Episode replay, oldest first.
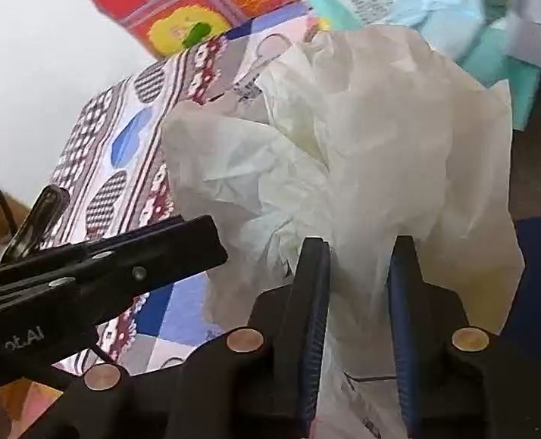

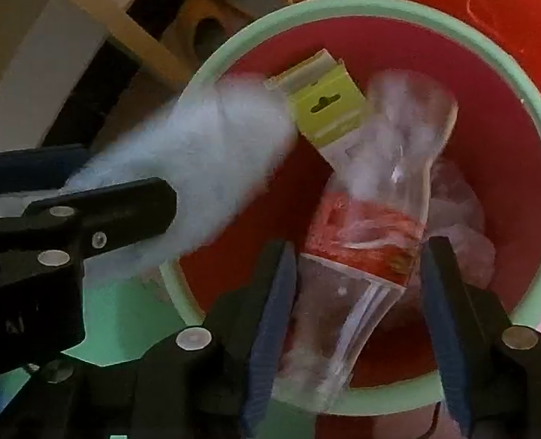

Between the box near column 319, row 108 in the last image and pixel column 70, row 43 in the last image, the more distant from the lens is pixel column 70, row 43 in the last image.
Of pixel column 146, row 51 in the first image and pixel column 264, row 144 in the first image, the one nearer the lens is pixel column 264, row 144 in the first image.
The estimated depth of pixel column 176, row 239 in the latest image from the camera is 6 in.
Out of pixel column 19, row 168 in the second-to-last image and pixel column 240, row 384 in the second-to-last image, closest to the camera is pixel column 240, row 384 in the second-to-last image.
